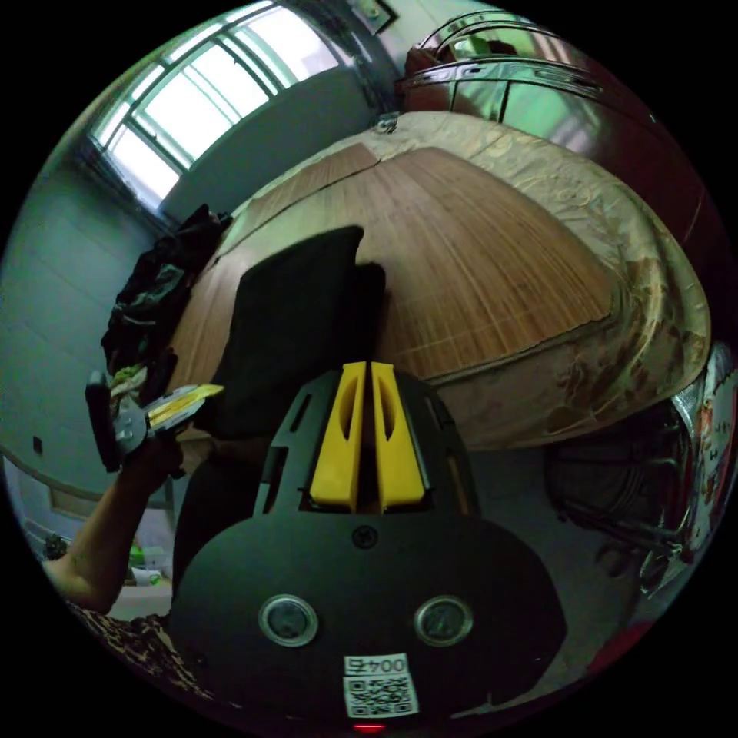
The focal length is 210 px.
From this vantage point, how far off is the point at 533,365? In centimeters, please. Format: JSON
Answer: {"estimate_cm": 16.7}
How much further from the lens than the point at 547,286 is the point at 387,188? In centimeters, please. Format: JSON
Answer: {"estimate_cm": 21.4}
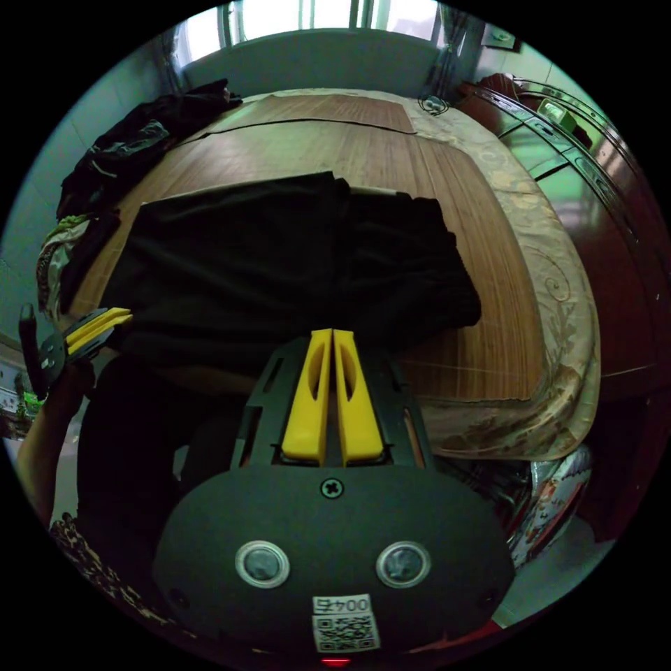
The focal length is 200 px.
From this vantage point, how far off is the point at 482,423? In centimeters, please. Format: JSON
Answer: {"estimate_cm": 20.6}
